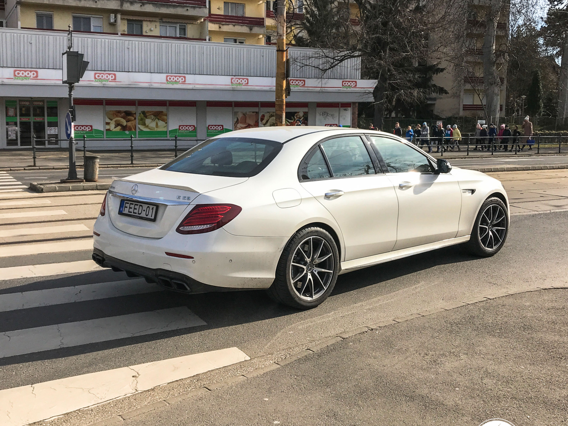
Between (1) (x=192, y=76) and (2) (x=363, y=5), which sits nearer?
(1) (x=192, y=76)

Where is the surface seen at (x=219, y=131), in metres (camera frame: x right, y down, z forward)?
(-4.00, -5.01, 37.99)

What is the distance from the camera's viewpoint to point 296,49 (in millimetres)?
38860

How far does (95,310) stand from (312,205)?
6.65 ft

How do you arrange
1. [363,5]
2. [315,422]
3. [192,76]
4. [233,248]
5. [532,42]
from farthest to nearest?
[532,42], [363,5], [192,76], [233,248], [315,422]

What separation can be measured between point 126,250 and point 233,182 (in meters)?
1.01

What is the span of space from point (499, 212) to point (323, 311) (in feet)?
10.2

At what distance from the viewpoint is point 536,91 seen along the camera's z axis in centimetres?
6637

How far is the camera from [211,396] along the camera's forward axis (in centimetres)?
368

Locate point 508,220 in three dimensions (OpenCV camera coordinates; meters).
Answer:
(2.68, 0.09, 7.39)

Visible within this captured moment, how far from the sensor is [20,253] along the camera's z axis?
7.29 m

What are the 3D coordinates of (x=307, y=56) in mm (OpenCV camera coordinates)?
(1457, -9892, 38841)

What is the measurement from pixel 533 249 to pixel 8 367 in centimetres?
616

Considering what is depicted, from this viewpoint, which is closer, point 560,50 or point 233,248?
point 233,248

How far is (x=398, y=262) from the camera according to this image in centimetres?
705

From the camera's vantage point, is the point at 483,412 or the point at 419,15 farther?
the point at 419,15

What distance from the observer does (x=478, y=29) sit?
4106 cm

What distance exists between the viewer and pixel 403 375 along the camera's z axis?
3967mm

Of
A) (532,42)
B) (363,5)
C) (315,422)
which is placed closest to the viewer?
(315,422)

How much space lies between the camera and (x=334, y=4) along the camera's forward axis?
58595 millimetres

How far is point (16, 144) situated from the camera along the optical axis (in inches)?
1281

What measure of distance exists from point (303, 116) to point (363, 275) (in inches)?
1338

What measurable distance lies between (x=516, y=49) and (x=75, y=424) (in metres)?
47.5
